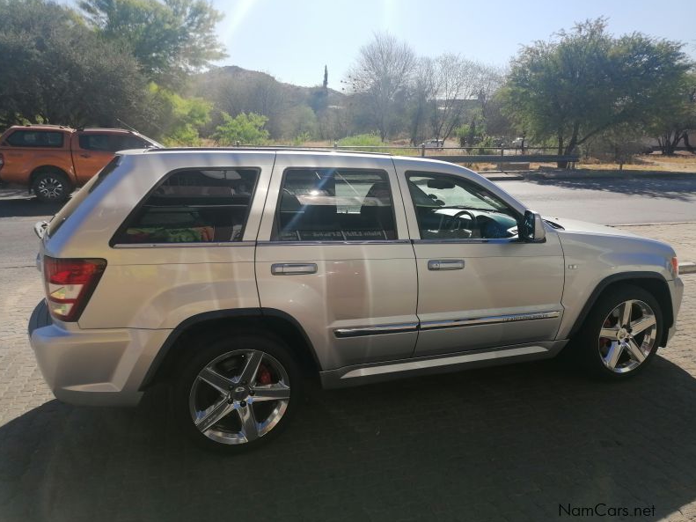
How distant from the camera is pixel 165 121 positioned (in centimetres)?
2565

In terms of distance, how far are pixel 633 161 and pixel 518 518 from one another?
40184 millimetres

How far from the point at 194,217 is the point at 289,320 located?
795 millimetres

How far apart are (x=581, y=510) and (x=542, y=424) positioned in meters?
0.76

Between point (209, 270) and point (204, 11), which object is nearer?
point (209, 270)

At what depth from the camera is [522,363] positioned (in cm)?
403

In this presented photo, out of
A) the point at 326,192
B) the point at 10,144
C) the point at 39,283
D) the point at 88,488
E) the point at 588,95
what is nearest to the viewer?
the point at 88,488

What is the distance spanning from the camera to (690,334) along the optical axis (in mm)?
4592

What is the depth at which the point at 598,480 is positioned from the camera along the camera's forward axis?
2579mm

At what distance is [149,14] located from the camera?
83.3 ft

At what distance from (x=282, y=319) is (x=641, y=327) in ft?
9.23

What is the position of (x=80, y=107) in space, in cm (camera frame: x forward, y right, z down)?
(1990, -1136, -650)

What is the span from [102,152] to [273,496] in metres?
12.3

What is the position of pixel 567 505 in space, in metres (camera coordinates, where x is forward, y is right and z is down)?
(2.40, 1.12, 1.25)

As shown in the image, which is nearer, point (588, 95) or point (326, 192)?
point (326, 192)

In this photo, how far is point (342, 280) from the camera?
2.79 meters

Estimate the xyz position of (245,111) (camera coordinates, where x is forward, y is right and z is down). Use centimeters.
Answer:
(5186, -1138, -1653)

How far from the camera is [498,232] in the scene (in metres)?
3.47

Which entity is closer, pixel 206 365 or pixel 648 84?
pixel 206 365

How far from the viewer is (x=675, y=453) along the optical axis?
2.80 meters

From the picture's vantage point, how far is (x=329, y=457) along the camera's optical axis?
276 centimetres

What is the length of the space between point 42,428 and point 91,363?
0.92m

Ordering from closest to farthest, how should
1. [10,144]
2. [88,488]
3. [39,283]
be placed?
[88,488] → [39,283] → [10,144]
